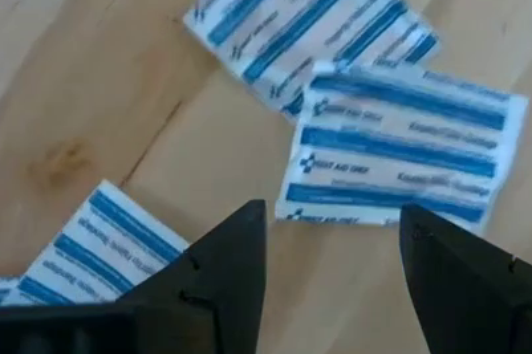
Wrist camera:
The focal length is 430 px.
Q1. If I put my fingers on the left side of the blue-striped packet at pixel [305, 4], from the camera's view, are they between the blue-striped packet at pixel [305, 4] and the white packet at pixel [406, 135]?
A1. No

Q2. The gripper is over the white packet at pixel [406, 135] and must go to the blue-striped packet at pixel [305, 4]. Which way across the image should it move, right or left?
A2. Left

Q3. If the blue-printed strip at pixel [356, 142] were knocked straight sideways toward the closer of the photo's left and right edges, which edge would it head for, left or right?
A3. Right

